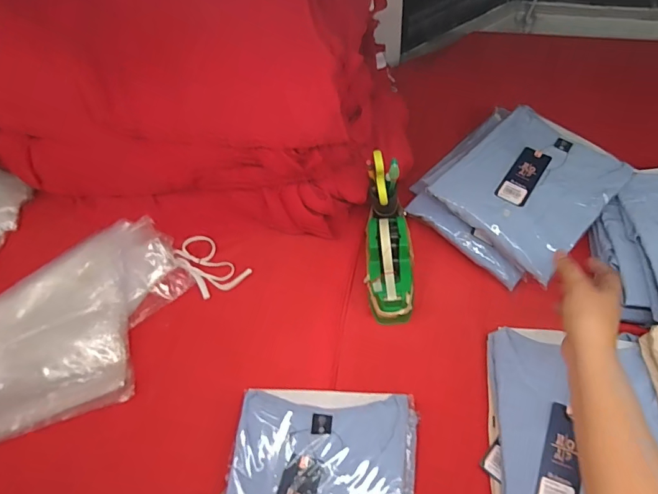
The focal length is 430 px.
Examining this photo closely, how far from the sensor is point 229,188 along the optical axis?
26.92 inches

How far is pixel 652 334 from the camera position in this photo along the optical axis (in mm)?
518

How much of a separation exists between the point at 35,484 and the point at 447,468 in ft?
1.742

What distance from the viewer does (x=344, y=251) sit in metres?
0.707

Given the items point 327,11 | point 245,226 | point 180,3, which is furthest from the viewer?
point 245,226

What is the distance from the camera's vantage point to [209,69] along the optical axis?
0.585 meters

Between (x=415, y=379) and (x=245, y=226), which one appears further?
(x=245, y=226)

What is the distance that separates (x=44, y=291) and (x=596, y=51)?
3.519 feet

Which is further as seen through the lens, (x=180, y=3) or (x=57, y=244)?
(x=57, y=244)

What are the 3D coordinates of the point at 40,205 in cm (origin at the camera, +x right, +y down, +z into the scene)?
(-48.5, -7.4, 81.6)

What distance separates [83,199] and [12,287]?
165 mm

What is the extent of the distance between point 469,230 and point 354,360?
0.261 meters

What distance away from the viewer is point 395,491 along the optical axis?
492 mm

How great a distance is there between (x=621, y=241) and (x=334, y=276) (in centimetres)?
43.9

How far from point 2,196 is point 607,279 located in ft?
3.136

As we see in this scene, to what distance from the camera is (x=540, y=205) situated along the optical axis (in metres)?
0.589

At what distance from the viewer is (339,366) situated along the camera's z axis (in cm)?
63.5

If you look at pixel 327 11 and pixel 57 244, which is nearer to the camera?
pixel 327 11

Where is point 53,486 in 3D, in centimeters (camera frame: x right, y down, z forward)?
(-34.7, 30.8, 62.5)

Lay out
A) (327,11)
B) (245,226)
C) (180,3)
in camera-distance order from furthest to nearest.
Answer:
(245,226) → (180,3) → (327,11)

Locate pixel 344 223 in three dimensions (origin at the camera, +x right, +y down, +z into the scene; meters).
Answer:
(0.032, -0.041, 0.719)

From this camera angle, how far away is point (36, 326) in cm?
68.9

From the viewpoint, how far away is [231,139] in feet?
1.919
